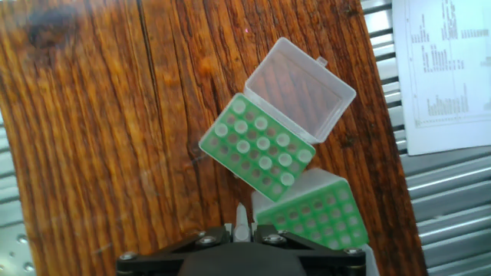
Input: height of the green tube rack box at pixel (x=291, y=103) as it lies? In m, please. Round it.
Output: ~0.15 meters
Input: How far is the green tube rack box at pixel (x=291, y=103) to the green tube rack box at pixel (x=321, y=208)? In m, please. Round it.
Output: ~0.20 meters
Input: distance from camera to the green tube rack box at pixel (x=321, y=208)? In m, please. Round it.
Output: ~0.43 meters
